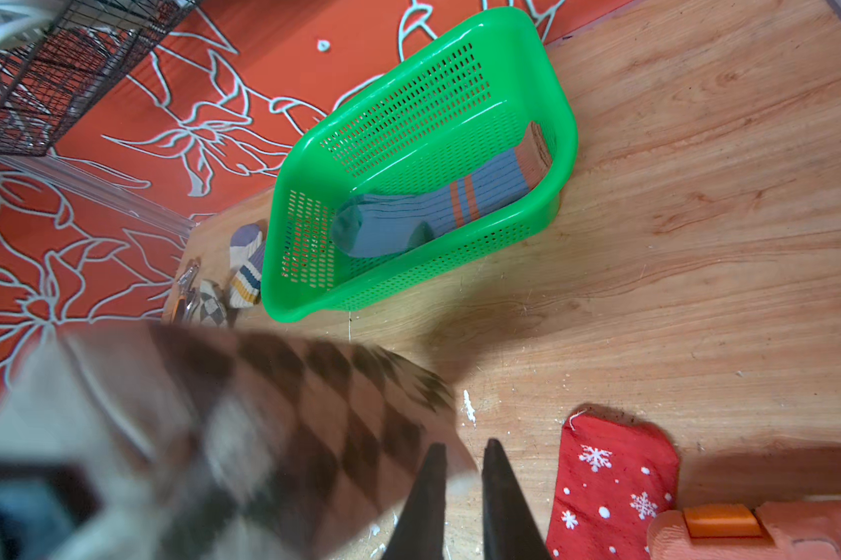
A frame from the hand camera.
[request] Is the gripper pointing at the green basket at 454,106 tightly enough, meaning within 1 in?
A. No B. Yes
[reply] A.
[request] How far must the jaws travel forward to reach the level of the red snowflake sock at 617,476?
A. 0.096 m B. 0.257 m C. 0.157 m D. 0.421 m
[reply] A.
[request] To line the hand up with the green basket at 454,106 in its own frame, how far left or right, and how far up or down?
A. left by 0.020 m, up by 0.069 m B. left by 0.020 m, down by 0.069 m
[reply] A.
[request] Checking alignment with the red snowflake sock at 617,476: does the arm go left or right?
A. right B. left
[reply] A.
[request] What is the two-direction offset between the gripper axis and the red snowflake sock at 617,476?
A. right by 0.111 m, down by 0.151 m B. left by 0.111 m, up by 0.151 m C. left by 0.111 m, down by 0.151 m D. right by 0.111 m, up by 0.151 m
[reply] A.
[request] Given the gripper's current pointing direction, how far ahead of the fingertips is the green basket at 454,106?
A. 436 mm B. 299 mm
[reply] A.
